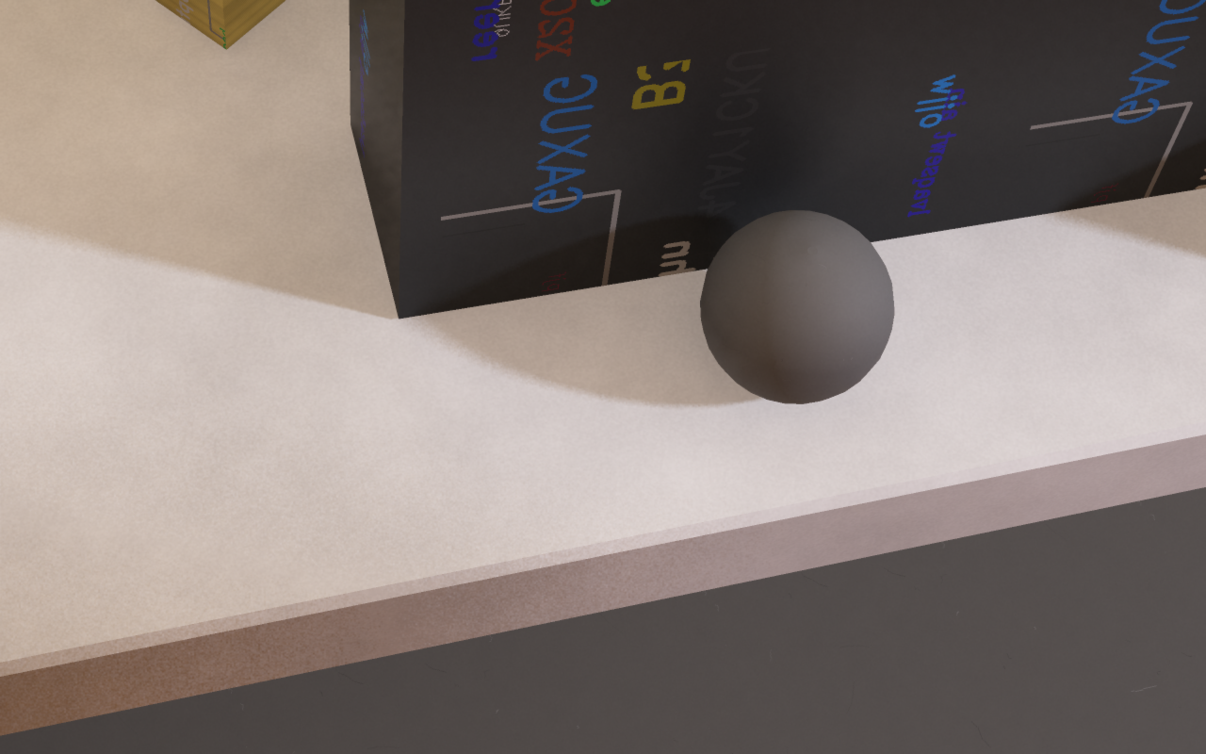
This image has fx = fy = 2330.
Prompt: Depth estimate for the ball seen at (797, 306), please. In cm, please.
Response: 45.9 centimetres.

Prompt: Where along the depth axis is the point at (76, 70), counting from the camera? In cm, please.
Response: 52.1 centimetres.

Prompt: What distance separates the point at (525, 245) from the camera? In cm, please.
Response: 48.1 centimetres.

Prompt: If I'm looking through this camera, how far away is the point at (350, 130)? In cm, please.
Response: 51.9 centimetres.

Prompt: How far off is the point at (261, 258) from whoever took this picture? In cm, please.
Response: 49.8 centimetres.

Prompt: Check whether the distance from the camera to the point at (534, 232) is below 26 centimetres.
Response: Nope.

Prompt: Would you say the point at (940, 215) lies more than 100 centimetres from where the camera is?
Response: Nope.

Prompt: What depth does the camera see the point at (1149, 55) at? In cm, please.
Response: 47.9 centimetres.

